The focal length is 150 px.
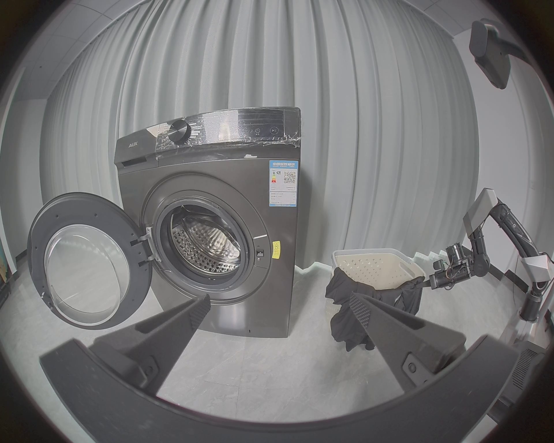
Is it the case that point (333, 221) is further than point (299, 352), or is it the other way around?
point (333, 221)

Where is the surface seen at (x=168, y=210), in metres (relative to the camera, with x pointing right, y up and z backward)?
(-0.322, 0.031, -0.389)

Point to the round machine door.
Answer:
(86,260)

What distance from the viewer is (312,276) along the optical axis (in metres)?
1.02

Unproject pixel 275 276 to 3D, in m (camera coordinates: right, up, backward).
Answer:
(-0.001, -0.171, -0.447)

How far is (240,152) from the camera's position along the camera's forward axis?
32.8 cm

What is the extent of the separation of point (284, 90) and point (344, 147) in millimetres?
497

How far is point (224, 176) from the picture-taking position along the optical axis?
13.82 inches

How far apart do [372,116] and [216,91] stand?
973 mm

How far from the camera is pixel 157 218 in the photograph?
401mm

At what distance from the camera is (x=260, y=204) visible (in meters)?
0.37

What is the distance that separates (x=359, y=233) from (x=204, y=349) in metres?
1.16

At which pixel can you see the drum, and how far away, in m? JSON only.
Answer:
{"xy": [208, 242], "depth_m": 0.515}

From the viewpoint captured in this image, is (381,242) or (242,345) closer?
(242,345)

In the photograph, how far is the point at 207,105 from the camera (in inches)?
27.90

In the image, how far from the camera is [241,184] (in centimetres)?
35.8

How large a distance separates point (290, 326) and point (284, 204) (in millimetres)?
631

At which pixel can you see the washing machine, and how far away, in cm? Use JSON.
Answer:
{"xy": [208, 173], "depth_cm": 34.8}

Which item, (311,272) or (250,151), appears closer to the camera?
(250,151)

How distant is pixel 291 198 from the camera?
1.201ft
